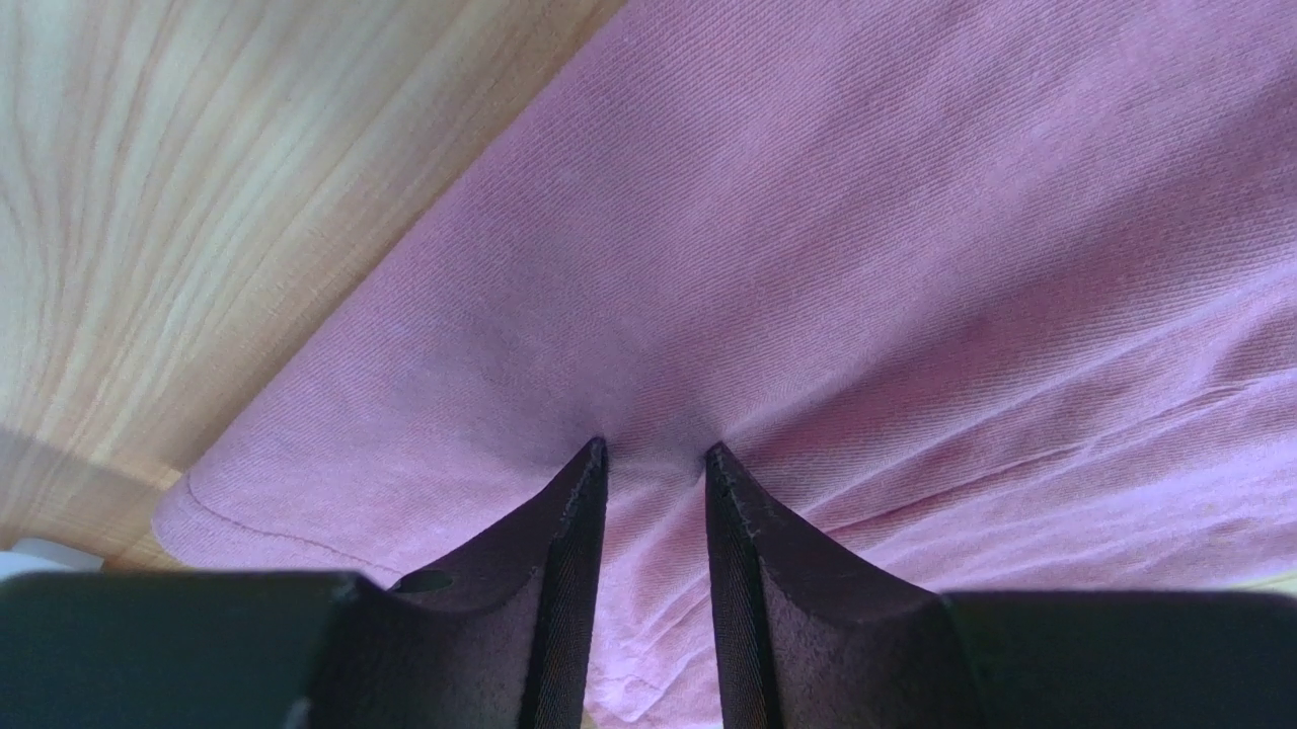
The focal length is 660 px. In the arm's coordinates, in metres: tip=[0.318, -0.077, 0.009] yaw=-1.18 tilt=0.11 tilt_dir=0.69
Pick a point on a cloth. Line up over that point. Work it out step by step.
Cloth: at (871, 239)
Going straight down, the gripper lands at: (654, 455)
Gap right in the image: about 0.035 m
Gap up in the image: about 0.059 m
Image right, in the arm's axes = (cos(yaw), sin(yaw)) = (cos(-1.18), sin(-1.18)) = (0.381, -0.925)
Image up, in the arm's axes = (-sin(yaw), cos(yaw)) = (0.925, 0.381)
Move = gap right * image right + gap up * image up = 0.035 * (0.381, -0.925) + 0.059 * (0.925, 0.381) = (0.068, -0.010) m
Target = tip + move = (0.318, -0.077) + (0.068, -0.010) = (0.386, -0.087) m
Distance to move = sqrt(0.068^2 + (-0.010)^2) = 0.069 m
Lined up already (within 0.02 m)? 0.069 >= 0.02, so no
